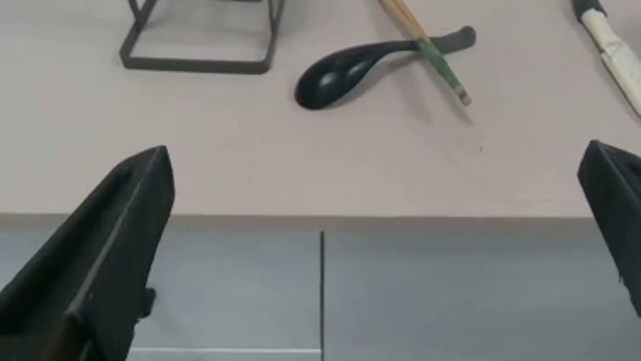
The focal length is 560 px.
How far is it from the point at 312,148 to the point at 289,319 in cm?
17.3

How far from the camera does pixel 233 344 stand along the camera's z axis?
50.3 centimetres

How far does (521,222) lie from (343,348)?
0.25 m

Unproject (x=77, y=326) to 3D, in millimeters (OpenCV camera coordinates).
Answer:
(-36, 21, 82)

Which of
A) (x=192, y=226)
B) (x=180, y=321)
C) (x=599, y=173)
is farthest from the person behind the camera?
(x=180, y=321)

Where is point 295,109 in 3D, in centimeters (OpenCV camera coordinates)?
(-1.8, -5.0, 38.7)

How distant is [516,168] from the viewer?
354 mm

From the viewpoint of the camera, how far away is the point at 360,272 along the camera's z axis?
0.40 m

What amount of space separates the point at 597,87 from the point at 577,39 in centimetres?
6.4

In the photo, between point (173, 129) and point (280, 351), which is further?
point (280, 351)

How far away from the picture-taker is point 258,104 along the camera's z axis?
0.39 metres

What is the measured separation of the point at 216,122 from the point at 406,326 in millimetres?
243

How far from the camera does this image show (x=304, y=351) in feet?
1.71

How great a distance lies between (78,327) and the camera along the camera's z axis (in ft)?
0.27

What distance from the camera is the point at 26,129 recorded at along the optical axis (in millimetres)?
372

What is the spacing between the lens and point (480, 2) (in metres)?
0.50

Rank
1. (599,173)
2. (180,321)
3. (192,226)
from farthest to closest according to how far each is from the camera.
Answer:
(180,321), (192,226), (599,173)

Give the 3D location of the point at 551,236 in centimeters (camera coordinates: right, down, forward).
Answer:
(15.5, 3.8, 36.7)

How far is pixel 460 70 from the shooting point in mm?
424

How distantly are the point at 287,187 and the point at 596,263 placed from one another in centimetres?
23.8

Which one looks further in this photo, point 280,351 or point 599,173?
point 280,351

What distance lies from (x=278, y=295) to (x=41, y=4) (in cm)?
31.7
